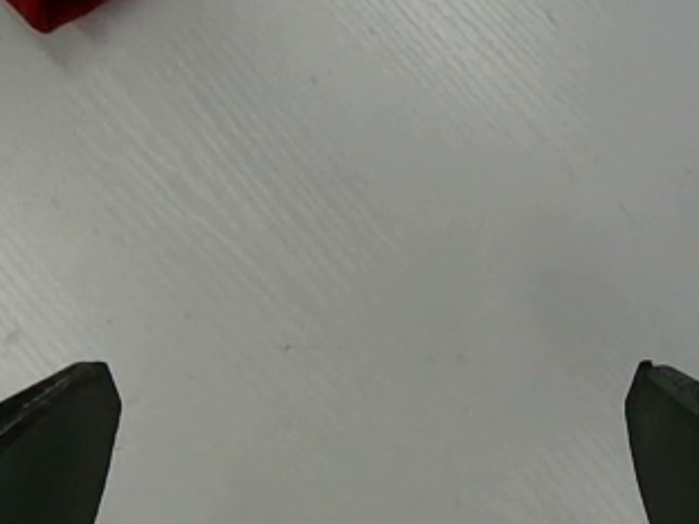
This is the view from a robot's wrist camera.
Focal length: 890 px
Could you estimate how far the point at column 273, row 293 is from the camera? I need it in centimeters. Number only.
29.9
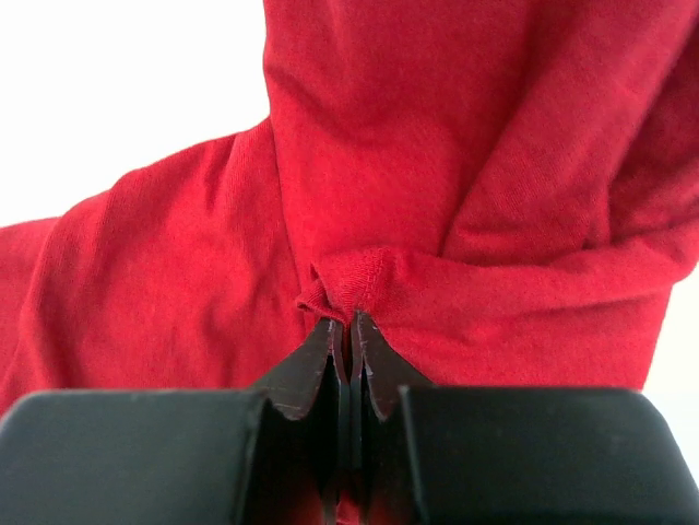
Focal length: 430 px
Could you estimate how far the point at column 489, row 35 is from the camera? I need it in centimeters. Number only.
14.4
